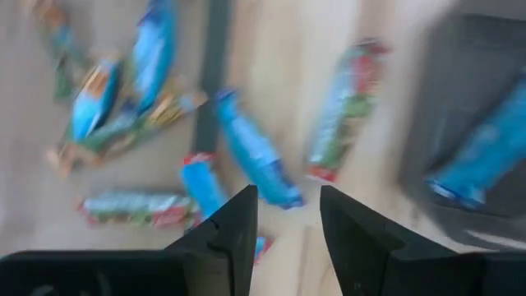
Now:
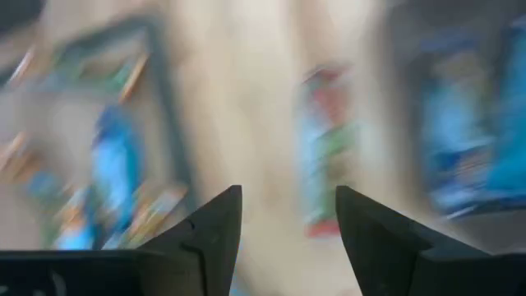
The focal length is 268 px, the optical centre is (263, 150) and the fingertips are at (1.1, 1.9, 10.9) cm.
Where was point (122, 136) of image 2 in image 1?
[164, 25]
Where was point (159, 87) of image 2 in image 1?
out of view
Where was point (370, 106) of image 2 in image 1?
[395, 90]
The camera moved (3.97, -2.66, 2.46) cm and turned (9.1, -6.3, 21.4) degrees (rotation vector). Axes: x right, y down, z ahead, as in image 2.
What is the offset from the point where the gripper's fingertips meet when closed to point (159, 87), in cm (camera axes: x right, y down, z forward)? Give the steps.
Match in image 1: out of view, so can't triangulate
Depth by eye: about 26.3 cm
Right of the camera = (x - centre x) * depth / focal length = (159 - 263) * 26.3 / 268 = -10.2 cm
Down from the camera = (y - centre y) * depth / focal length = (87 - 150) * 26.3 / 268 = -6.2 cm
Offset = (right, down, depth) - fingertips = (-10.2, -6.2, 26.3) - (1.1, 1.9, 10.9) = (-11.3, -8.1, 15.4) cm
Between the fingers? no
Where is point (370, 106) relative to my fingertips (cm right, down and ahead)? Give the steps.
Match in image 1: (395, 90)
Lens distortion: small
Corrected for the turn = (395, 90) rotated by (-9.1, 6.3, -21.4) degrees = (403, 81)
Parallax in x = 403 - 370 = 33 px
Pixels from centre = 403 - 263 = 140 px
Depth = (focal length * move right - pixels from centre * move ahead) / parallax = (268 * 3.97 - 140 * 2.46) / 33 = (1063.96 - 344.4) / 33 = 719.56 / 33 = 21.8 cm
Right of the camera = (x - centre x) * depth / focal length = (370 - 263) * 21.8 / 268 = 8.7 cm
Down from the camera = (y - centre y) * depth / focal length = (106 - 150) * 21.8 / 268 = -3.6 cm
Offset = (right, down, depth) - fingertips = (8.7, -3.6, 21.8) - (1.1, 1.9, 10.9) = (7.6, -5.5, 10.9) cm
Between the fingers? no
